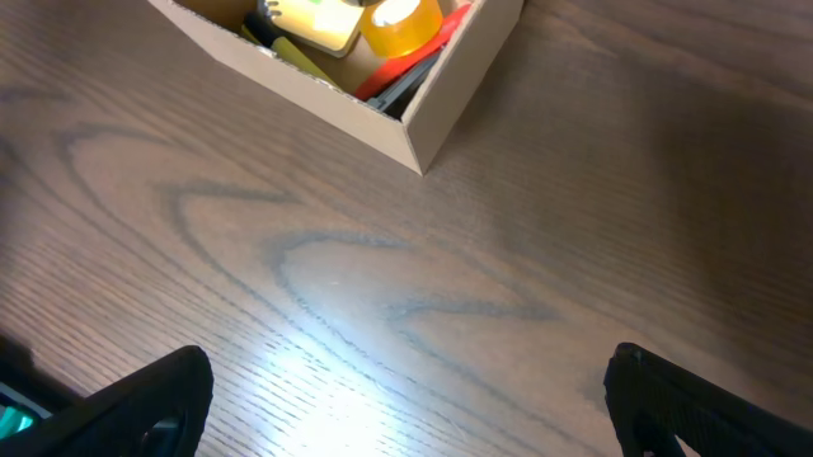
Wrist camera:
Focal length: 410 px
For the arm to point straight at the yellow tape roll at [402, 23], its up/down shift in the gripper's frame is 8 cm up.
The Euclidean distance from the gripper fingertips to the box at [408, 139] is 14 cm.
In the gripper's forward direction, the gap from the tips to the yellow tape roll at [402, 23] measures 22 cm.
